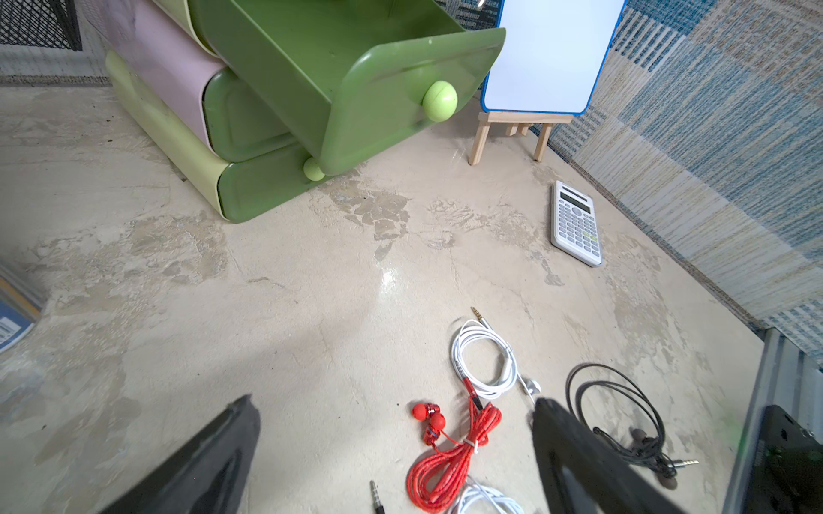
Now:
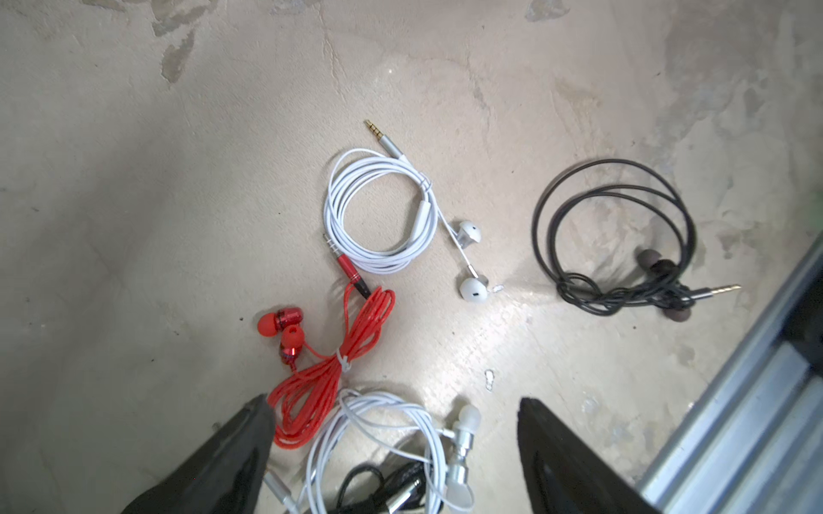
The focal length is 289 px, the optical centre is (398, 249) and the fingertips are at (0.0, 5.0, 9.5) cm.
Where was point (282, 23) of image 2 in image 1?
[432, 251]
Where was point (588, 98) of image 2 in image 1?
[582, 329]
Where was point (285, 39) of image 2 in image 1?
[433, 258]
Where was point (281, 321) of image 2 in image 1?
[431, 411]
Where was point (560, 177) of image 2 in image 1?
[576, 368]
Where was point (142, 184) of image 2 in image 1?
[354, 305]
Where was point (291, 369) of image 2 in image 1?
[433, 447]
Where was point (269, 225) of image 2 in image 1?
[419, 348]
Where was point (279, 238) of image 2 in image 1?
[424, 358]
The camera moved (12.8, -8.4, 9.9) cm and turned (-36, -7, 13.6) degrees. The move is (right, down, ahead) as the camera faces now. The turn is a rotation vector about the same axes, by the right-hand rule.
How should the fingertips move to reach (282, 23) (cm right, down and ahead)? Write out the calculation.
In image 1: (432, 251)
Lens distortion: small
Corrected for the turn = (432, 251) rotated by (36, 7, -13.6) degrees = (456, 24)
Shift in x = 456 - 282 = 174 px
Pixels from centre = 456 - 398 = 58 px
Depth = (focal length * move right - pixels from centre * move ahead) / shift = (289 * 12.8 - 58 * 9.9) / 174 = (3699.2 - 574.2) / 174 = 3125 / 174 = 18.0 cm
Right of the camera ≈ -7.2 cm
Down from the camera ≈ -13.2 cm
From the fingertips = (right, down, depth) - fingertips = (-7.2, -13.2, 18.0) - (0.0, 5.0, 9.5) = (-7.2, -18.2, 8.5) cm
Would the fingertips close on that exact spot? no
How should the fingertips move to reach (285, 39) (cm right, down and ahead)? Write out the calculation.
In image 1: (433, 258)
Lens distortion: small
Corrected for the turn = (433, 258) rotated by (36, 7, -13.6) degrees = (458, 35)
Shift in x = 458 - 285 = 173 px
Pixels from centre = 458 - 398 = 60 px
Depth = (focal length * move right - pixels from centre * move ahead) / shift = (289 * 12.8 - 60 * 9.9) / 173 = (3699.2 - 594) / 173 = 3105.2 / 173 = 17.9 cm
Right of the camera ≈ -7.0 cm
Down from the camera ≈ -12.2 cm
From the fingertips = (right, down, depth) - fingertips = (-7.0, -12.2, 17.9) - (0.0, 5.0, 9.5) = (-7.0, -17.2, 8.4) cm
Would the fingertips close on that exact spot? no
